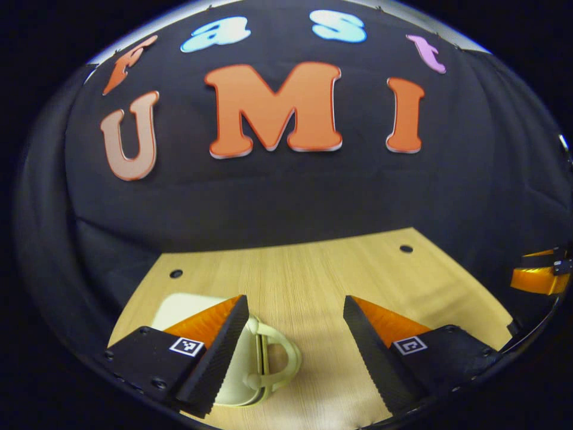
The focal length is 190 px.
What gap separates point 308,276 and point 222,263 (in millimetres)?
298

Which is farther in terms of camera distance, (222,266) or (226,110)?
(222,266)

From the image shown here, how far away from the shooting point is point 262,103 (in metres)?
0.375

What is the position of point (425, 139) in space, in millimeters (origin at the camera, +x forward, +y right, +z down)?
(447, 440, -280)

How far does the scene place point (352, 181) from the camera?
0.527 meters

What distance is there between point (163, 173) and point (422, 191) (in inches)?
33.95

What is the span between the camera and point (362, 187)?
0.543 m

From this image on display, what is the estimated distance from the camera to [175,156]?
0.432m

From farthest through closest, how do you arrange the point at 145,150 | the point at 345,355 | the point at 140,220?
1. the point at 140,220
2. the point at 145,150
3. the point at 345,355

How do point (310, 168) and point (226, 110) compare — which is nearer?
point (226, 110)

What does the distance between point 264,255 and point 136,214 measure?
0.490 m

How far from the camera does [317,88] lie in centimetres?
34.6

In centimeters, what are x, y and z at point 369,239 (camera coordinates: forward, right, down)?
(66.0, 31.1, 10.5)

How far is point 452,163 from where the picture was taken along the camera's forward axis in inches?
19.77

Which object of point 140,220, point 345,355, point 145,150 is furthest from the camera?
point 140,220

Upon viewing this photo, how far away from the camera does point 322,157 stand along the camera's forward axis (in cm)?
47.6

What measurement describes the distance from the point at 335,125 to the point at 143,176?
0.559 meters

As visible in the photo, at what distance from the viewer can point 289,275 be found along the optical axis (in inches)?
21.81

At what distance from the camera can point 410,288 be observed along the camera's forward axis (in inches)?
17.36

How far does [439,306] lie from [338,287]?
1.087ft

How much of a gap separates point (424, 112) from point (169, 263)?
1058 mm

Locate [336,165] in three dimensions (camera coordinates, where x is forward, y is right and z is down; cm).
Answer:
(49.1, 13.6, -15.5)
